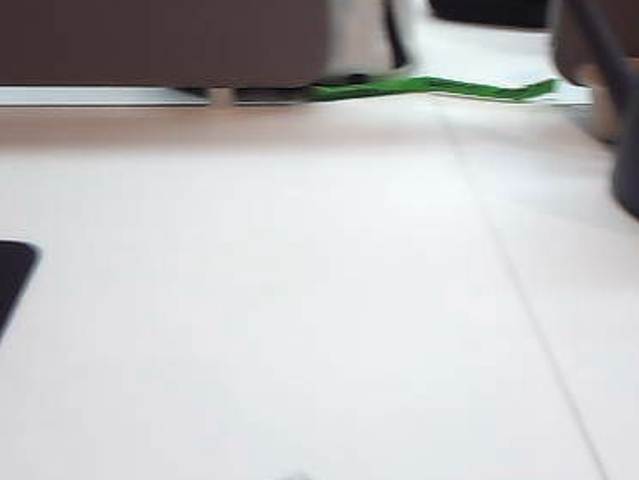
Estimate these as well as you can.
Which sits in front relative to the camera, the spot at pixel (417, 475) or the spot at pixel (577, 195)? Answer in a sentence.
The nearer one is the spot at pixel (417, 475).
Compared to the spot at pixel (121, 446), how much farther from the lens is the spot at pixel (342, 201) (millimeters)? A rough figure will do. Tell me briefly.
Around 201 mm deeper.
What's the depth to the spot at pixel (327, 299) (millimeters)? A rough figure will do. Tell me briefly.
Close to 441 mm.
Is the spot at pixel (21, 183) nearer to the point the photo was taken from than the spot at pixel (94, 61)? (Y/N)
Y
